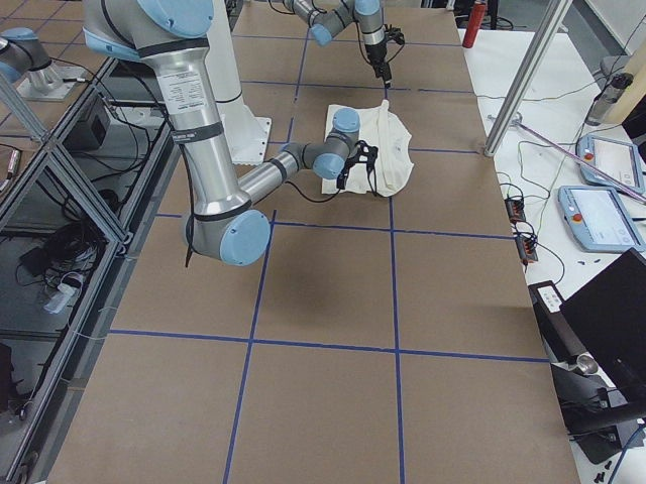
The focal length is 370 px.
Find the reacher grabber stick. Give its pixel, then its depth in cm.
(518, 121), 169.2 cm
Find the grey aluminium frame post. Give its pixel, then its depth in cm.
(522, 87), 118.5 cm
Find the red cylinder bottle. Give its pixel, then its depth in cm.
(477, 15), 196.2 cm
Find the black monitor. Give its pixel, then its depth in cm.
(604, 324), 88.3 cm
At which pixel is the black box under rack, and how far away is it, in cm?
(88, 133), 241.4 cm
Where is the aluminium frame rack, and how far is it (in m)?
(96, 154), 2.452 m
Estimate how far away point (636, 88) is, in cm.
157.2
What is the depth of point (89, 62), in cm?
184.4
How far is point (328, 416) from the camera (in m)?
0.91
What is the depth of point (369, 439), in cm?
88.3
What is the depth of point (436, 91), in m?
1.68
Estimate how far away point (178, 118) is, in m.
0.64
